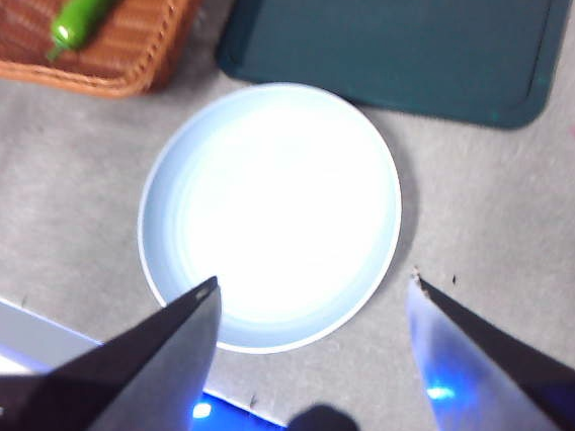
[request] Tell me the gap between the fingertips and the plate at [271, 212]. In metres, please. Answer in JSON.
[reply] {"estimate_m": 0.233}
